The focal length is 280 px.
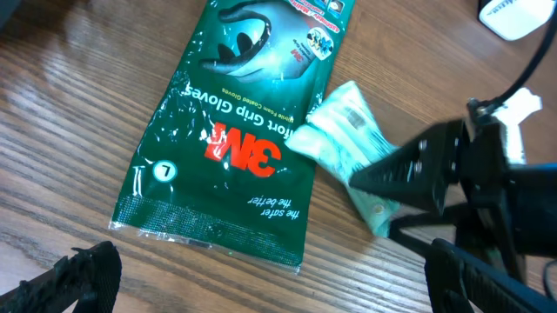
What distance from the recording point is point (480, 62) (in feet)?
1.339

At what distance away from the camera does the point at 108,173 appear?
19.6cm

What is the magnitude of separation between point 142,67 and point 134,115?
0.041 metres

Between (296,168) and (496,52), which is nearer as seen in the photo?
(296,168)

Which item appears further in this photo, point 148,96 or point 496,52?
point 496,52

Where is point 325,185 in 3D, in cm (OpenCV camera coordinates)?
(4.2, 2.6, 25.9)

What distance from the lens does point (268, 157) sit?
8.92 inches

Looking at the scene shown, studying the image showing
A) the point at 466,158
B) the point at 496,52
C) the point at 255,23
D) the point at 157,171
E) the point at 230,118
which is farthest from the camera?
the point at 496,52

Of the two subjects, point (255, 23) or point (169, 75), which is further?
point (255, 23)

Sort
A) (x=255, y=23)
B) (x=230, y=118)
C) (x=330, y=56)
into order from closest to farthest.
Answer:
(x=230, y=118)
(x=255, y=23)
(x=330, y=56)

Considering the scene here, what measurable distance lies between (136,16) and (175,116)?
0.096 meters

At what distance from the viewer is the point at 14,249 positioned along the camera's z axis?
6.61 inches

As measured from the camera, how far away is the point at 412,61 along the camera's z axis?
349mm

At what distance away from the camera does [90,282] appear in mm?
73

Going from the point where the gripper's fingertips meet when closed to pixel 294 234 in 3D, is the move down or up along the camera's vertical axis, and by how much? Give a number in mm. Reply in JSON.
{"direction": "down", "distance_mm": 29}

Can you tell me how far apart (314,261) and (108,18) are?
257 mm

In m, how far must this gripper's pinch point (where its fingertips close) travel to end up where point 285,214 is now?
0.133

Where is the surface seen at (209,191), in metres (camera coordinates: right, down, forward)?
(-0.051, 0.025, 0.206)

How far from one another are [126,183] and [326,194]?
163mm

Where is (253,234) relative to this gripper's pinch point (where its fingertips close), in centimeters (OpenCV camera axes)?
(-1.8, 2.5, 11.9)

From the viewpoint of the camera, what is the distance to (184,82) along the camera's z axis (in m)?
0.217

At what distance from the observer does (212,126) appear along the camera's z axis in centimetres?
21.6

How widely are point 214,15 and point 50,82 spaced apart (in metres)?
0.132

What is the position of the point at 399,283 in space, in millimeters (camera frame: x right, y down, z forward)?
(114, 119, 265)

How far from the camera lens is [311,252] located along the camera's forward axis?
0.784 feet

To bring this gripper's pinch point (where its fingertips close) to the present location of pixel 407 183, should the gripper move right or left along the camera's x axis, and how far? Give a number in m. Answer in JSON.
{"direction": "right", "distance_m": 0.084}

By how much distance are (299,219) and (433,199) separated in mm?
104
